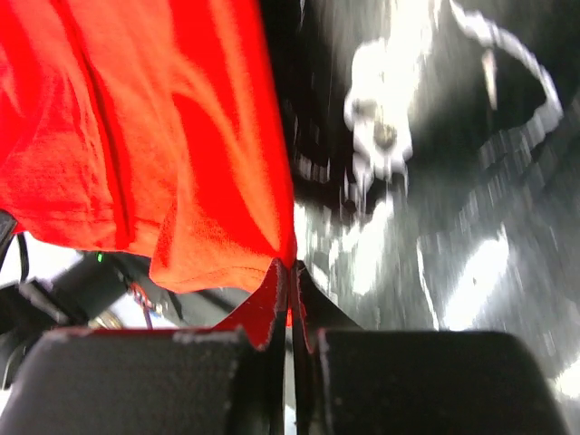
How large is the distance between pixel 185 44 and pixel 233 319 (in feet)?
0.359

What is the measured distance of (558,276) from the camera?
0.117m

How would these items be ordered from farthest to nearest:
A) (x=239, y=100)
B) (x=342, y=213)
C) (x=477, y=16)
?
(x=342, y=213), (x=239, y=100), (x=477, y=16)

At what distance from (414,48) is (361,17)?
0.019 metres

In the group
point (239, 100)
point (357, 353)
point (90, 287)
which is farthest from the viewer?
point (90, 287)

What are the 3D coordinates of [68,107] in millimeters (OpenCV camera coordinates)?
(-142, -72, 221)

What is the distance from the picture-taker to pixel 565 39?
3.22 inches

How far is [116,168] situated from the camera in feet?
0.733

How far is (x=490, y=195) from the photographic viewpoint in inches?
4.51

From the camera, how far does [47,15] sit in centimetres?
18.0

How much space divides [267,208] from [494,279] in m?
0.093

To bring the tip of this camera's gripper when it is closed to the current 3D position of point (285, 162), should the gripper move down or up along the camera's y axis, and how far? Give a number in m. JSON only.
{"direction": "up", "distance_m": 0.042}

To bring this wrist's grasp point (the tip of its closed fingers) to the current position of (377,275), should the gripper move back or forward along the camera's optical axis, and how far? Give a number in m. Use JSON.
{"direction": "forward", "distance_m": 0.021}

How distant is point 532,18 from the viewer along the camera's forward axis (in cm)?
8.3

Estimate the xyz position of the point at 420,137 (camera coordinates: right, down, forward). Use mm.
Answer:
(42, -28, 117)

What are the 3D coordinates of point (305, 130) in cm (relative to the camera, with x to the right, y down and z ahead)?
(0.5, -3.7, 14.3)

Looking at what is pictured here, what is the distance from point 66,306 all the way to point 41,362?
0.382 meters

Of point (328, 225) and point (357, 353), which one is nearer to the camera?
point (357, 353)

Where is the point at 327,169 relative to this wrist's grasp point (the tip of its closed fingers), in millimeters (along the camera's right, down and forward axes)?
(16, -41, 0)

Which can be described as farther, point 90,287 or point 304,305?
point 90,287

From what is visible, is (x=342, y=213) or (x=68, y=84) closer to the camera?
(x=342, y=213)

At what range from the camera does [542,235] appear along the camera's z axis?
0.369ft

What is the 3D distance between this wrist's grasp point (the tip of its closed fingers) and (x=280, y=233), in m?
0.015

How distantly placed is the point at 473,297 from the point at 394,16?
110 millimetres

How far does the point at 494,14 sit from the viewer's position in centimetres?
8.6

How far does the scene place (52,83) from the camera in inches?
8.55

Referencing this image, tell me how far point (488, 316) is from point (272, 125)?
11.7cm
